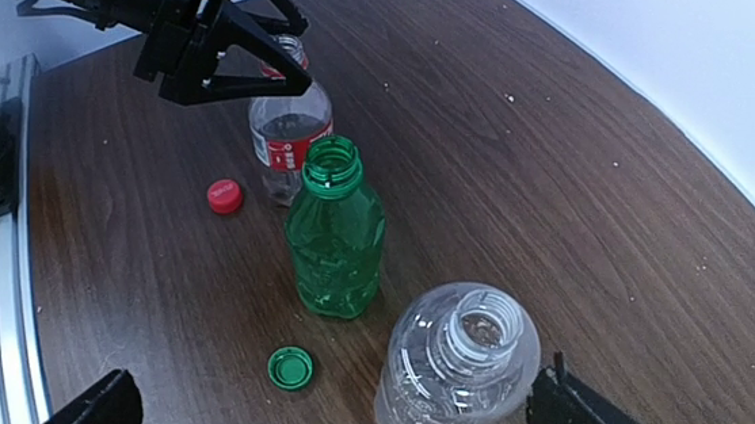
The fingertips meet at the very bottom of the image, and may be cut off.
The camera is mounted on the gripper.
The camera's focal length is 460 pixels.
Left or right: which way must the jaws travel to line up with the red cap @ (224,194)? left
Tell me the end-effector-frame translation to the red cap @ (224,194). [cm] left 9.4 centimetres, down 10.0 centimetres, forward 28.7 centimetres
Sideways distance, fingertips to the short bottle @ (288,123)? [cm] left 3.1 centimetres
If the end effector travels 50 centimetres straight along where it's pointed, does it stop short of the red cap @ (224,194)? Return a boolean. false
